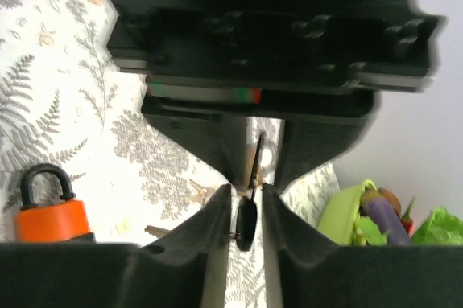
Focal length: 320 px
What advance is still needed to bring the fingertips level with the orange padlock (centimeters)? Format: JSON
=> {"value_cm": 1.8}
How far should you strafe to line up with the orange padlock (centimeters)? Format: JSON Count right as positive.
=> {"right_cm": -12.7}
